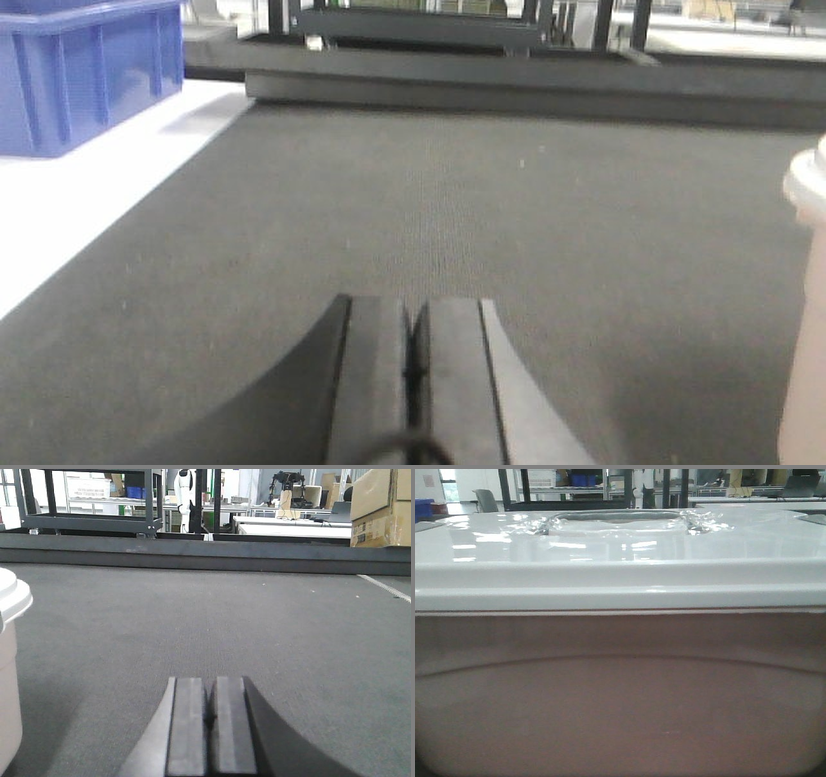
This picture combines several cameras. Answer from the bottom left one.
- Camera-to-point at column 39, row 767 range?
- 260 mm
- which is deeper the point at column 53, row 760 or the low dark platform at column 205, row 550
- The low dark platform at column 205, row 550
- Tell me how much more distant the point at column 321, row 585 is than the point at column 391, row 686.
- 480 mm
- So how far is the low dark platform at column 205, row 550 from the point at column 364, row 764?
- 891 mm
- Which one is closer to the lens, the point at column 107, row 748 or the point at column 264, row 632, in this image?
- The point at column 107, row 748
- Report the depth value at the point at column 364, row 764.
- 271 mm
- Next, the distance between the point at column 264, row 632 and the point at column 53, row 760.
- 370 mm
